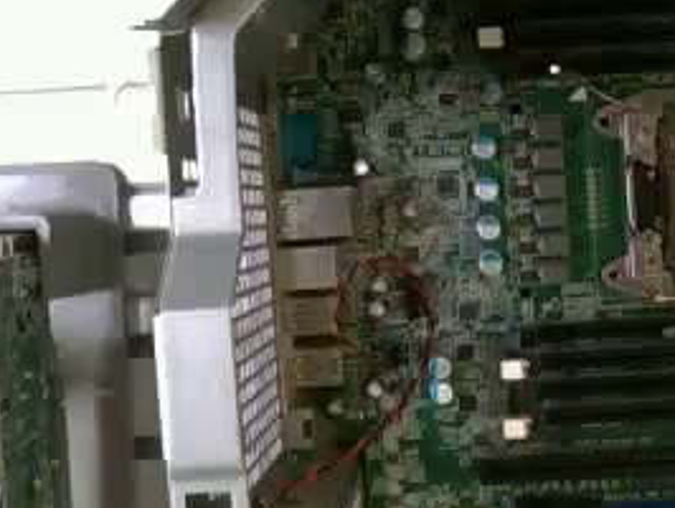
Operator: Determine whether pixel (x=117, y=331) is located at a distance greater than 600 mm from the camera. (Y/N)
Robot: N
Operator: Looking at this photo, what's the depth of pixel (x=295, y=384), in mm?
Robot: 346
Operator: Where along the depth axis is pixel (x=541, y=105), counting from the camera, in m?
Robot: 0.354
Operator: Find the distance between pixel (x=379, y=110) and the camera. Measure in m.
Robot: 0.363
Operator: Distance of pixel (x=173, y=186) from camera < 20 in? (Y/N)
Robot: Y
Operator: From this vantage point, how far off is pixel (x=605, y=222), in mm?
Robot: 352
